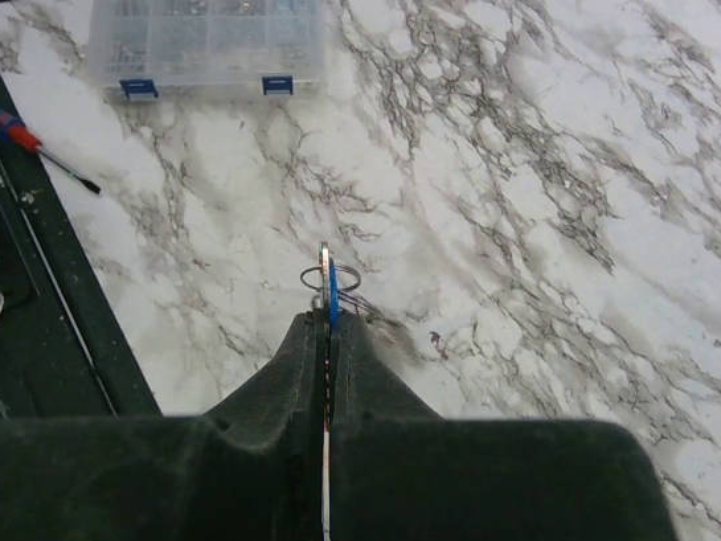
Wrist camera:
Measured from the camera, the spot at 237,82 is 443mm away.
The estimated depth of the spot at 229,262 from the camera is 425mm.
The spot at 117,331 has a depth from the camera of 402mm.
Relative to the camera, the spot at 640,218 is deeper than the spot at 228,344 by 71mm.
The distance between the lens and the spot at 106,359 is 394mm.
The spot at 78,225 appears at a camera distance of 424mm.
